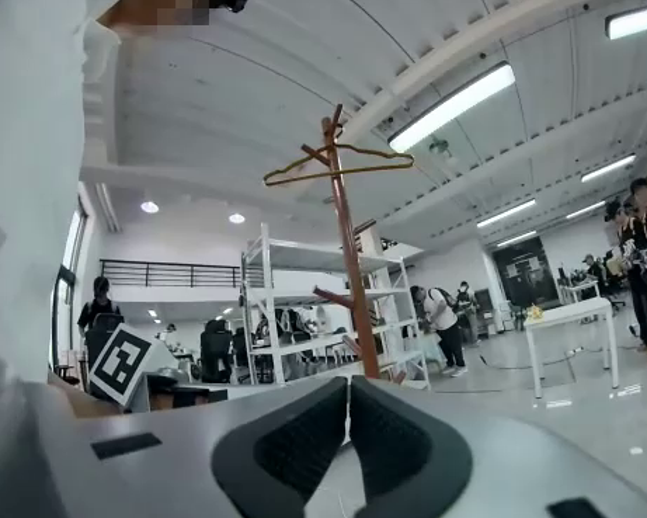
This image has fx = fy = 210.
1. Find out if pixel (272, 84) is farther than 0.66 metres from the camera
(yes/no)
Yes
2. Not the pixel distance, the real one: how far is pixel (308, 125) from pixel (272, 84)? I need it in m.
Roughly 0.53 metres
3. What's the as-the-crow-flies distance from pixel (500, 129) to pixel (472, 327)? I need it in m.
Roughly 4.20 metres
